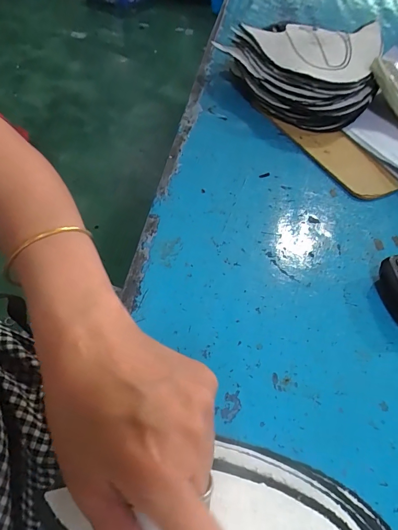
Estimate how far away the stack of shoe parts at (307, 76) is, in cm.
48.6
